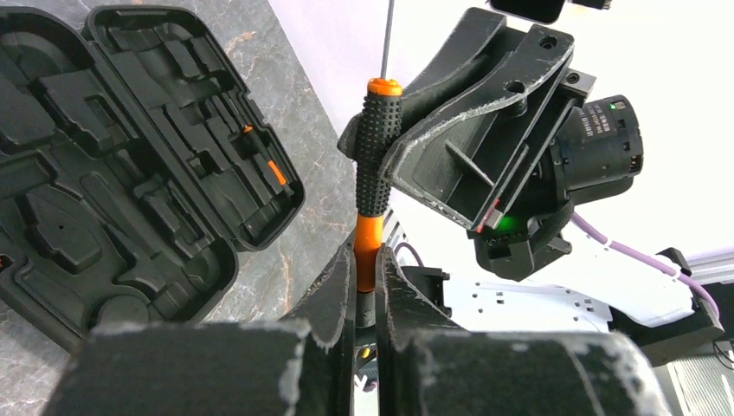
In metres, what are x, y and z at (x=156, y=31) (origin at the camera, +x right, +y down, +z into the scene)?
(-0.220, -0.180, 0.376)

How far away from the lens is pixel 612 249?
0.35 metres

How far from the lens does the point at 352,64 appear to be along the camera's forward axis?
0.66m

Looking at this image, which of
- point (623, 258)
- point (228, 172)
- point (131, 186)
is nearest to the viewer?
point (131, 186)

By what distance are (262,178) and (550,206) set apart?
0.30 m

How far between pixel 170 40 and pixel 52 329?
11.80 inches

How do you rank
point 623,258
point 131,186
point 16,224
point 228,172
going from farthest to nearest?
point 228,172 > point 623,258 > point 131,186 > point 16,224

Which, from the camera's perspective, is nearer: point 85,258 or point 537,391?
point 537,391

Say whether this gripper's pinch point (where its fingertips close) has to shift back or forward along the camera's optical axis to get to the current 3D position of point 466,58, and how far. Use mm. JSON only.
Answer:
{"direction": "forward", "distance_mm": 23}

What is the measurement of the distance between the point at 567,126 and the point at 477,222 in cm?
11.4

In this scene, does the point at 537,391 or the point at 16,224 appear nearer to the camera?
the point at 537,391

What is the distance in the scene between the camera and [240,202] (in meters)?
0.40

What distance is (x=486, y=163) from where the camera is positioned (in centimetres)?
18.0

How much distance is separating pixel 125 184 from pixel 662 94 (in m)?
0.69

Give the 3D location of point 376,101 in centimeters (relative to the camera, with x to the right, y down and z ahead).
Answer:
(0.1, -3.4, 12.0)

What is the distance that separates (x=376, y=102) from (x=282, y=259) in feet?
1.19

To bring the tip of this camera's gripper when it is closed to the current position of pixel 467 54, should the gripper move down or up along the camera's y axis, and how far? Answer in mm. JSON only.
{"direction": "up", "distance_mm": 91}

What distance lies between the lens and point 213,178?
380 mm

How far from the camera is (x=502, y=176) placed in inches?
7.08

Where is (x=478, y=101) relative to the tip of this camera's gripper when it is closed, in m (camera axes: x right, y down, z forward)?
(0.044, -0.061, 0.000)

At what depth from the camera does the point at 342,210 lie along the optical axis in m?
0.60

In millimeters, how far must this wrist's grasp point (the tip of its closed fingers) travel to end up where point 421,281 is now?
305

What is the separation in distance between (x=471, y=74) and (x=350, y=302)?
0.416 ft

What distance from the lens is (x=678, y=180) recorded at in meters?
0.60

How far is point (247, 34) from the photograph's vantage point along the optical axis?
0.54 m

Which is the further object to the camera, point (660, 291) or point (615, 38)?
point (615, 38)

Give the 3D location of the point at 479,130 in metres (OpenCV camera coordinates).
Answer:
(0.048, -0.036, 0.172)
